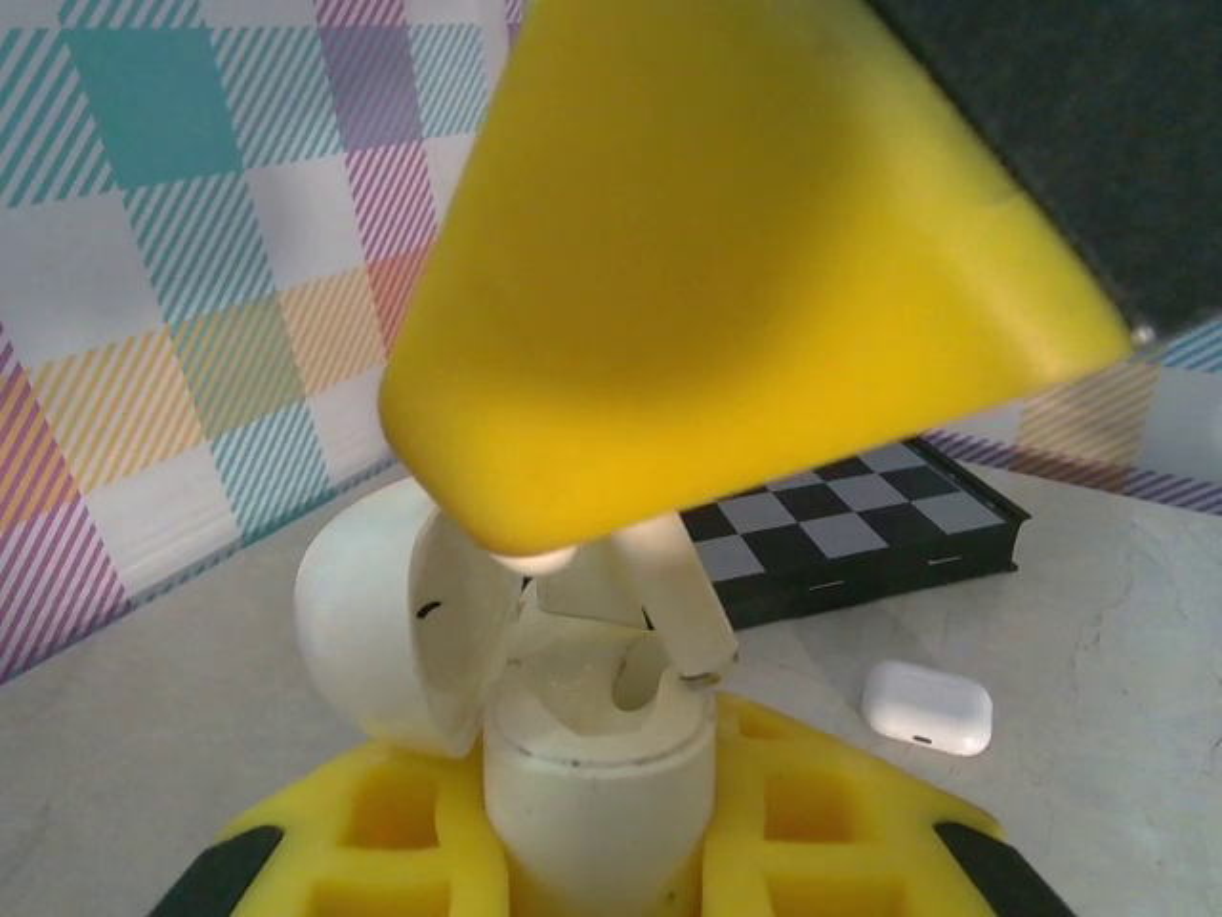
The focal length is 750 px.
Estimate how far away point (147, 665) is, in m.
0.451
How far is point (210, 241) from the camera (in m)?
0.519
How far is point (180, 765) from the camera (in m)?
0.384
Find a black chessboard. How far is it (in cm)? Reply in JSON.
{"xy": [892, 520], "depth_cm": 47.1}
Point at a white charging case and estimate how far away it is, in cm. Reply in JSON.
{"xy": [927, 707], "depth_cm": 36.4}
